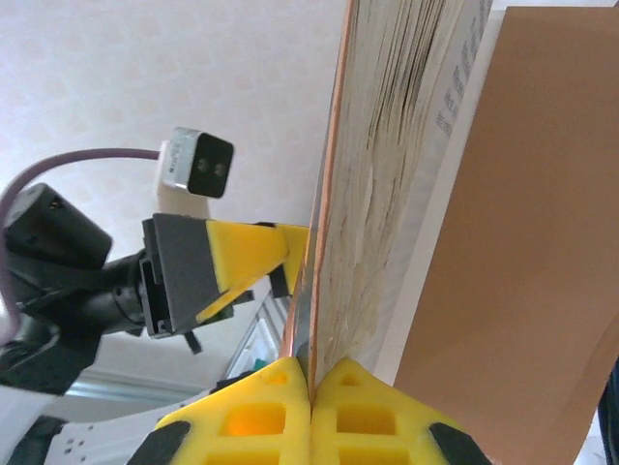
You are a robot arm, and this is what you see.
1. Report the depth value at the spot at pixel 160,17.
Around 0.524 meters
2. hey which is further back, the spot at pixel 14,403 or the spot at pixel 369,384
The spot at pixel 14,403
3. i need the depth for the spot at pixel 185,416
Around 0.066 meters
